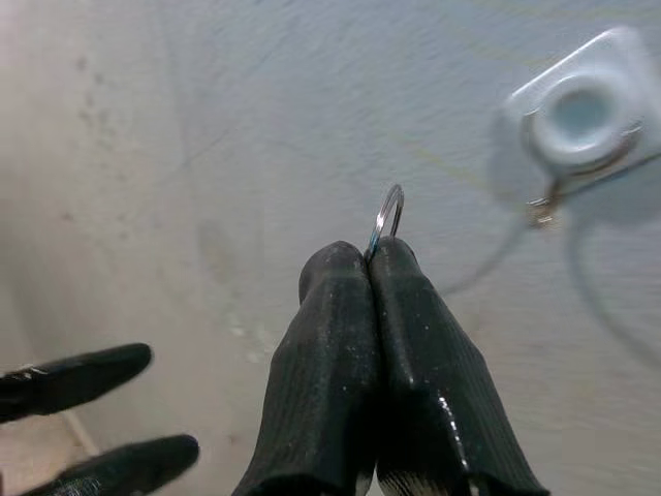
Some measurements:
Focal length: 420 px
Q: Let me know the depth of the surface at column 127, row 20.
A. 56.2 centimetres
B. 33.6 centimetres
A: B
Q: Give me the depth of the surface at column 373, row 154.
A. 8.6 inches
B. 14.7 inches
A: A
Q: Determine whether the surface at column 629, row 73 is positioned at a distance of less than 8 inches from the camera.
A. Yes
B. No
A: A
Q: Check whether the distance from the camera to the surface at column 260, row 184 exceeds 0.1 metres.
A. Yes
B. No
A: A
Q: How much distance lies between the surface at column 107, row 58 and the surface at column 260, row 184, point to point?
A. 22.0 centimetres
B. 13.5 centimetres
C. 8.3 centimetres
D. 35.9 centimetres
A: A
